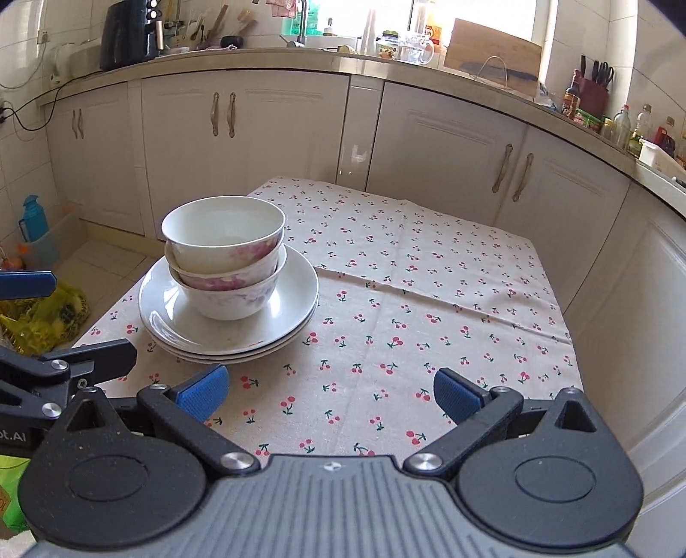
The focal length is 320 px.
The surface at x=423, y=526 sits 0.037 metres from the camera.
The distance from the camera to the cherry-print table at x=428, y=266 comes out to 0.446 metres.
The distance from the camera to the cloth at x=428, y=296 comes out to 0.380 metres.
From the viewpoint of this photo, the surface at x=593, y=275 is 0.750 metres away.
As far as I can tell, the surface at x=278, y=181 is 0.630 metres from the camera.
